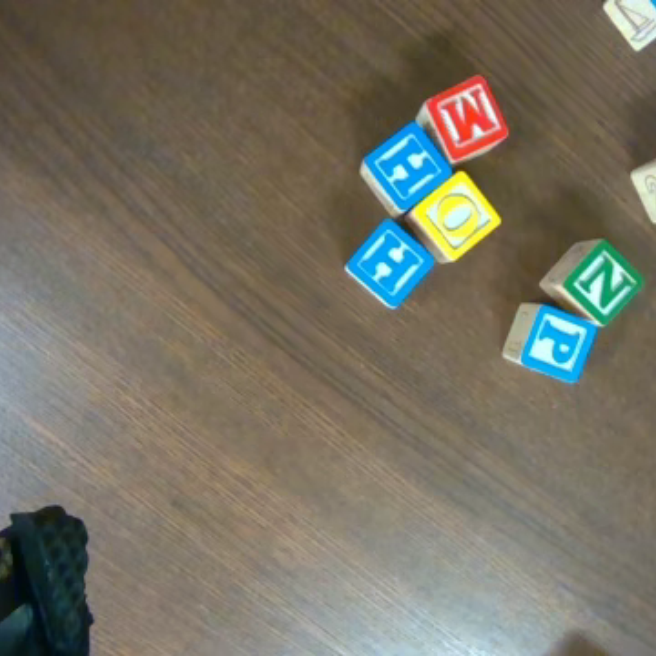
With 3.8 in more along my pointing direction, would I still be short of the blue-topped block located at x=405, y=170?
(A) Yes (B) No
(A) Yes
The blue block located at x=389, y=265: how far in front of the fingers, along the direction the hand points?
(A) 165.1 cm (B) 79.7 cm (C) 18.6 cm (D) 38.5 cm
(C) 18.6 cm
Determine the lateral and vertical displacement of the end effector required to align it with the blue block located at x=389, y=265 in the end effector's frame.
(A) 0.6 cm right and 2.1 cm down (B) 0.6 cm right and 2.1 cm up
(A) 0.6 cm right and 2.1 cm down
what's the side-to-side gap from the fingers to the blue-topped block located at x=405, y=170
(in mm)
13 mm right
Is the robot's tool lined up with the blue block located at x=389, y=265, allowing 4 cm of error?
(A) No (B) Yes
(B) Yes
